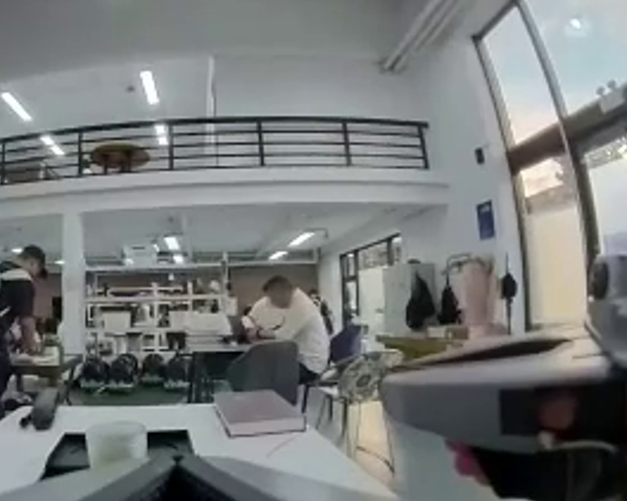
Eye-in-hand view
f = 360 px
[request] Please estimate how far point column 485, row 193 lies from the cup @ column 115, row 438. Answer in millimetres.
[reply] 5176
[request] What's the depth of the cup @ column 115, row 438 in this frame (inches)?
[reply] 13.8
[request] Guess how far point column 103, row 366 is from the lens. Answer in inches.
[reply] 129.8
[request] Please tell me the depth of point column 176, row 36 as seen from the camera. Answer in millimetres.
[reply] 4854
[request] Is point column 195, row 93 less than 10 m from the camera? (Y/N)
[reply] Y
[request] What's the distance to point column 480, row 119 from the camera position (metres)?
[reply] 4.803
